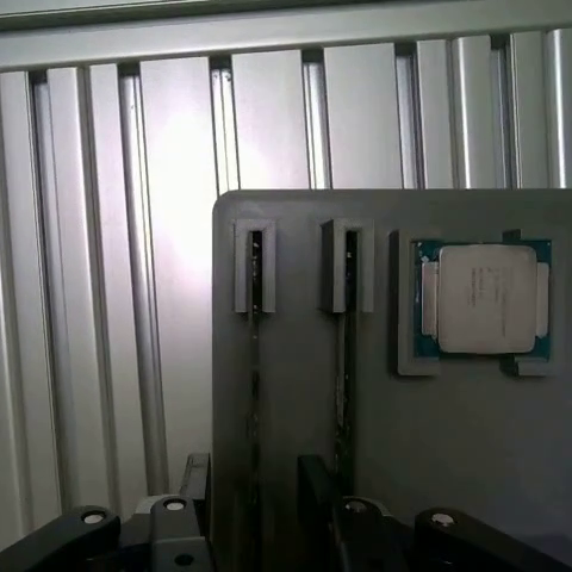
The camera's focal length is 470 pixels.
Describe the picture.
A black gripper reaches over a dark grey plate with two narrow slotted holders and a square silver chip, set on a ribbed metal surface.
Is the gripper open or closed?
It is open.
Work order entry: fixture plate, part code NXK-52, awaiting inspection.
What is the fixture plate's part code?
The part code is NXK-52.
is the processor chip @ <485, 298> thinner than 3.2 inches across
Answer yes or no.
yes
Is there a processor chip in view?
Yes, a processor chip sits in a holder on the right.
